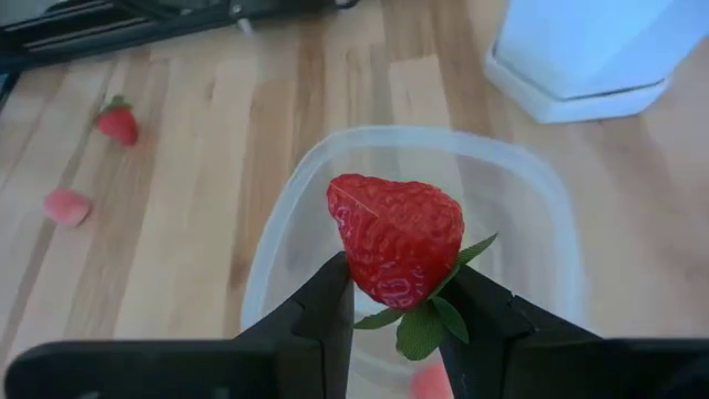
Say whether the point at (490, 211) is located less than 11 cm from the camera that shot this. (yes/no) no
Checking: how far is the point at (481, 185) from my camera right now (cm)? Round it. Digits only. 25
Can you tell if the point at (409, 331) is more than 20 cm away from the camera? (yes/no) no
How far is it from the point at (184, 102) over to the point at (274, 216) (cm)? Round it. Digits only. 21
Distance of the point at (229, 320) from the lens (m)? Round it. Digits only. 0.25
